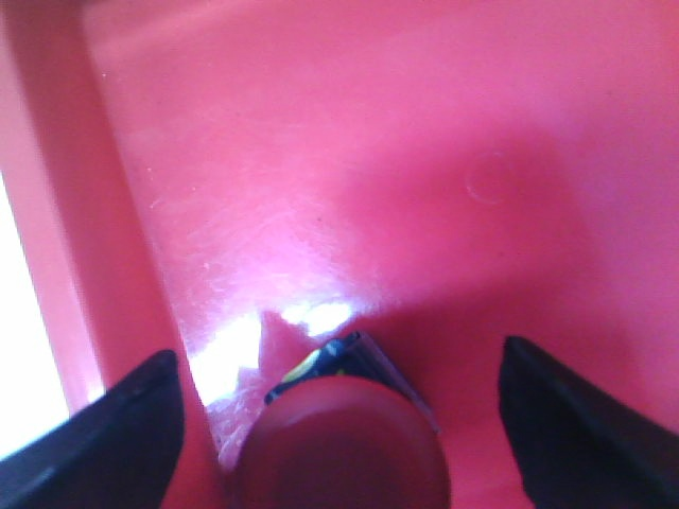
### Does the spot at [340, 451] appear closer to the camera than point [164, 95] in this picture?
yes

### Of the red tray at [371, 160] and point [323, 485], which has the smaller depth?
point [323, 485]

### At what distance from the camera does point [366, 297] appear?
~16.7 centimeters

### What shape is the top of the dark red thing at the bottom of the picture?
Its top edge is rounded, like part of a circle.

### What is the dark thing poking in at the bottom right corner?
A gripper finger.

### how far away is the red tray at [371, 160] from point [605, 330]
~8.9 centimeters

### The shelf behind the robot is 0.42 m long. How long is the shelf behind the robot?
The shelf behind the robot is 0.42 m long.

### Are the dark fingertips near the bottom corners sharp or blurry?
Blurry and out of focus.

